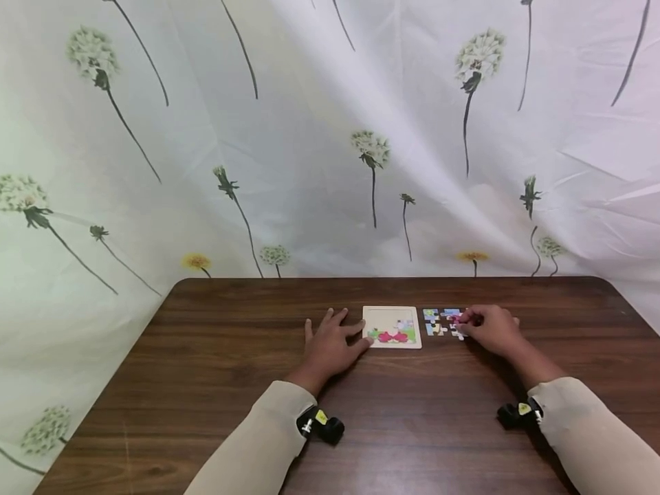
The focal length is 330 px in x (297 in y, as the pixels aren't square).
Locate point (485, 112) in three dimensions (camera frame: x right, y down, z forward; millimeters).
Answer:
(240, -232, 499)

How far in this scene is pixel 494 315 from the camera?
0.559m

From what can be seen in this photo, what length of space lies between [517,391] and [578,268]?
37.2 cm

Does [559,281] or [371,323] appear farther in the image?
[559,281]

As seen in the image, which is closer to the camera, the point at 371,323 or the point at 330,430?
the point at 330,430

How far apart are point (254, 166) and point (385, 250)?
0.335 meters

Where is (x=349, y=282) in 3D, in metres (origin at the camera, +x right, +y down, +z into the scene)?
(0.047, 0.094, 0.782)

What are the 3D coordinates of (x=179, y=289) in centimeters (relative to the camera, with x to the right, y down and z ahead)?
(-35.7, 11.2, 80.1)

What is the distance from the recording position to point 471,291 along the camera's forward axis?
718 mm

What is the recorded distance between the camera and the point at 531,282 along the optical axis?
2.370 feet

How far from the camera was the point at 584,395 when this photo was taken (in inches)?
16.40

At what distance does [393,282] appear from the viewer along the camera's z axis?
2.519ft

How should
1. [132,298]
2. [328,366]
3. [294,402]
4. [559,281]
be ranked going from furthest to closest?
1. [559,281]
2. [132,298]
3. [328,366]
4. [294,402]

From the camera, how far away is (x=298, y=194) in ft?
2.099

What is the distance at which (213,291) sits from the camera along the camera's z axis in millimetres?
781

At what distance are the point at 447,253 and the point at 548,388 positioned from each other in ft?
1.117

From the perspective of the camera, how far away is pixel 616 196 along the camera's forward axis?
1.686ft

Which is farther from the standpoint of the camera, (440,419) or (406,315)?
(406,315)

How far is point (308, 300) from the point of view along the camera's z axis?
72.2 cm

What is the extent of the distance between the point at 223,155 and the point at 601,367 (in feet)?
2.522

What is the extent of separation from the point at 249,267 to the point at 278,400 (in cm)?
37.7

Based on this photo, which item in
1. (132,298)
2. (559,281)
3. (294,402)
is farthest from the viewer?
(559,281)

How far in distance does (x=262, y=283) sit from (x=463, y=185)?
0.513 meters
